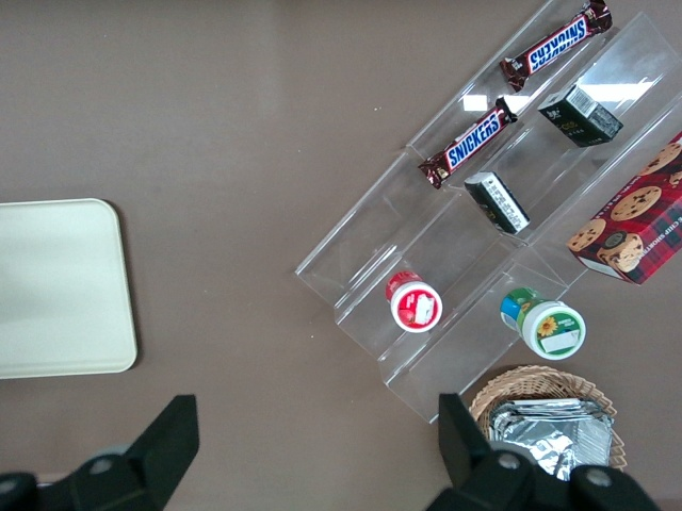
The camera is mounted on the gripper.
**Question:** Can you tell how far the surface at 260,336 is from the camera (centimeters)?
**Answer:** 63.0 centimeters

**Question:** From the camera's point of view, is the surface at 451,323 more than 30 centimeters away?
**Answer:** yes

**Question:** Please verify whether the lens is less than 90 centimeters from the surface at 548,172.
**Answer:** yes

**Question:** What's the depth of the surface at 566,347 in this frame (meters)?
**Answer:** 0.386 meters

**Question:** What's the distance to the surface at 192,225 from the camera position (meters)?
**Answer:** 0.607 meters

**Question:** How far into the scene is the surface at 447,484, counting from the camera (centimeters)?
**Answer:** 66.1 centimeters

